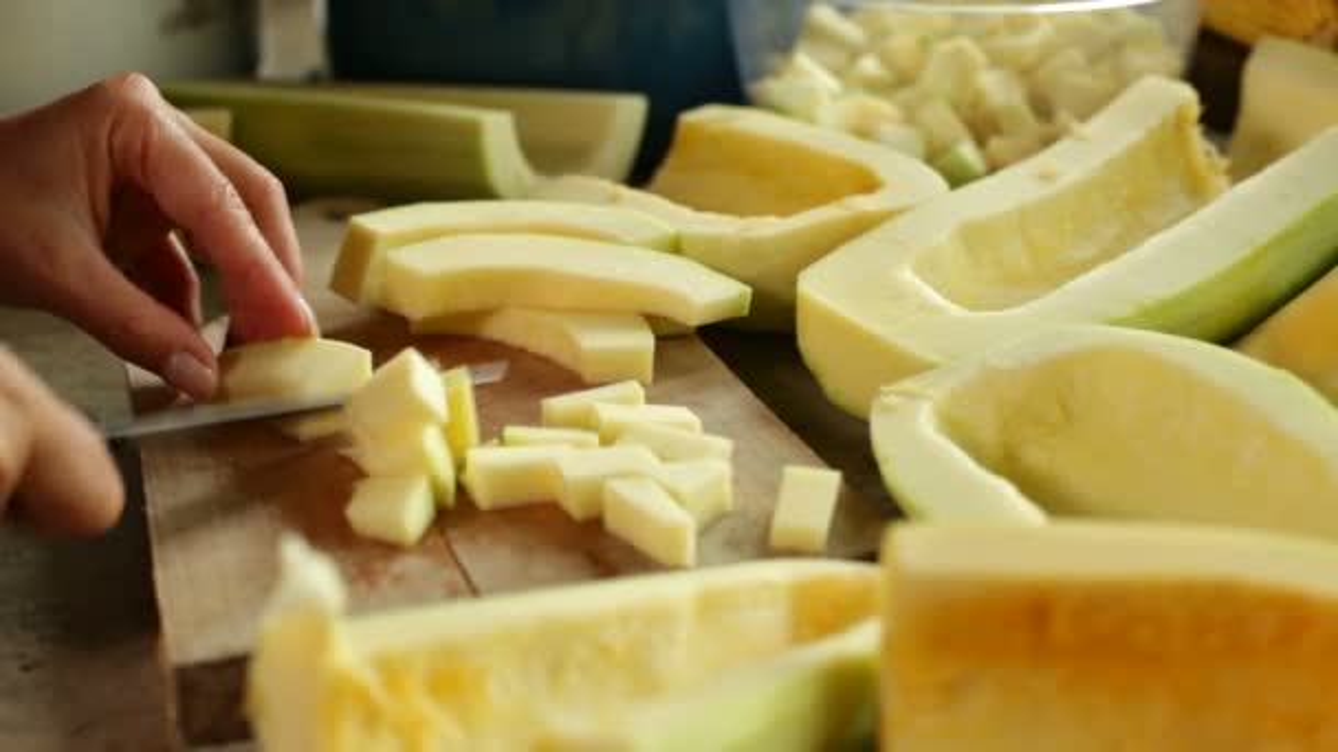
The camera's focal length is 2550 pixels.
Between the knife at 254,410 and the halved squash at 1050,253, the object deeper in the scene is the halved squash.
From the viewpoint of this photo, the spot at 1088,500 is eight hundred thirty-seven millimetres away.
Depth-wise, of the spot at 135,218 and the spot at 377,45, the nearer is the spot at 135,218.
